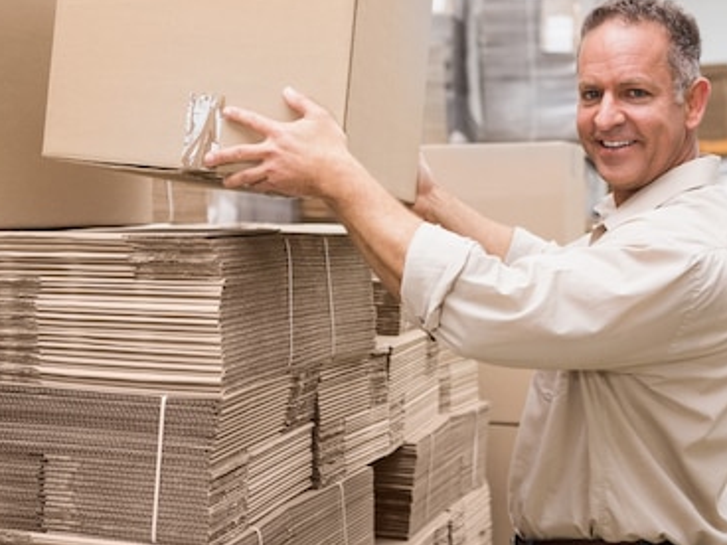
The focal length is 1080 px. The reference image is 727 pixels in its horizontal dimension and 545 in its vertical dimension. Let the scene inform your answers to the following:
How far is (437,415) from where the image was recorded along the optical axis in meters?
3.47

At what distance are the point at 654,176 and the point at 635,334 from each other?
0.53 meters

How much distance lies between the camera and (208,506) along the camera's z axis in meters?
1.99

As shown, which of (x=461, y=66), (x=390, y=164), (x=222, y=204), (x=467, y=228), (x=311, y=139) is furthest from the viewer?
(x=461, y=66)

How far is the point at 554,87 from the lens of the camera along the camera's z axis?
229 inches

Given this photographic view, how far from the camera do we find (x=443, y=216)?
8.96ft

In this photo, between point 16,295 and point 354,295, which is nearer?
point 16,295

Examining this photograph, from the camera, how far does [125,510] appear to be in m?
2.04

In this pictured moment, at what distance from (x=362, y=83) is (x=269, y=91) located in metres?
0.18

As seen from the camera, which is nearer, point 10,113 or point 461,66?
point 10,113

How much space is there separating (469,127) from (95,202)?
377cm

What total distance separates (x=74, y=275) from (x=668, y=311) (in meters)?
1.12

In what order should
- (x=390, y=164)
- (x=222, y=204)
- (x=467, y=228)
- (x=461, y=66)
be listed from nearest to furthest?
(x=390, y=164), (x=467, y=228), (x=222, y=204), (x=461, y=66)

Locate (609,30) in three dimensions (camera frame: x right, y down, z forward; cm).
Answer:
(53, -52, 232)

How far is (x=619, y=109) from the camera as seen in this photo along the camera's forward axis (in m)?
2.31

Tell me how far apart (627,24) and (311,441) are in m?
1.15

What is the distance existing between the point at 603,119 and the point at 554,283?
21.5 inches

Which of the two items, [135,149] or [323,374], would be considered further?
[323,374]

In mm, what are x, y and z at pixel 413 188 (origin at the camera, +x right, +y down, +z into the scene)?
(117, -195, 2517)

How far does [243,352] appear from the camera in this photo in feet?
6.85

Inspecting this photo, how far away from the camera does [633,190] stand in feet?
7.96

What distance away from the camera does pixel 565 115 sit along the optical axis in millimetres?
5810

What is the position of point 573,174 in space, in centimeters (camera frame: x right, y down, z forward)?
(91, -42, 465)
